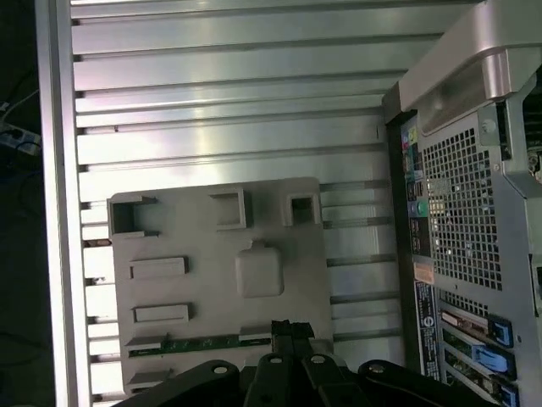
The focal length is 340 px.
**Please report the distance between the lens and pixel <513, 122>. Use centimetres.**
Pixel <513, 122> sits about 20.7 centimetres away.

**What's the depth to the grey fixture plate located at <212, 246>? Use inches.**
It's about 13.6 inches away.

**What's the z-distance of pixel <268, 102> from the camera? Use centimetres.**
Around 36.0 centimetres.

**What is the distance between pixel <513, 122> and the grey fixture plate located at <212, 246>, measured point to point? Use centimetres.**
Straight line: 26.7 centimetres.

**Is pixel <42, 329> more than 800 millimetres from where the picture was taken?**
yes

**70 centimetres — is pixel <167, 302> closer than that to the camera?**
yes

